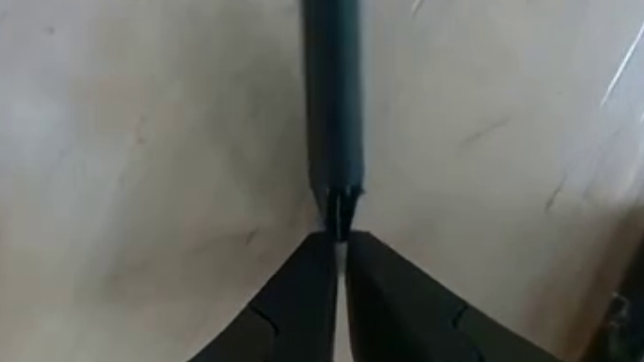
Operator: The spot at (625, 207) and the spot at (291, 52): which is further from the camera?
Robot: The spot at (625, 207)
Operator: The spot at (243, 157) or the spot at (625, 82), farther from camera?
Robot: The spot at (625, 82)
Operator: From this vantage point, how far off is the spot at (512, 143)? No need to be exact. Say it as you would aloud.
Robot: One hundred eighteen millimetres
Operator: Tell me how far into the scene the spot at (603, 16) sits, measured from the camera. No need to be exact. Say it as you would aloud.
Robot: One hundred twenty-one millimetres
Operator: How far is the spot at (291, 52) from the spot at (603, 16)? No need to be exact. Say it as you would aloud.
Robot: Sixty-seven millimetres
Operator: Estimate the distance that separates the spot at (512, 143) and the spot at (625, 207). No need to be exact. Say it as you would aloud.
Robot: Thirty-two millimetres
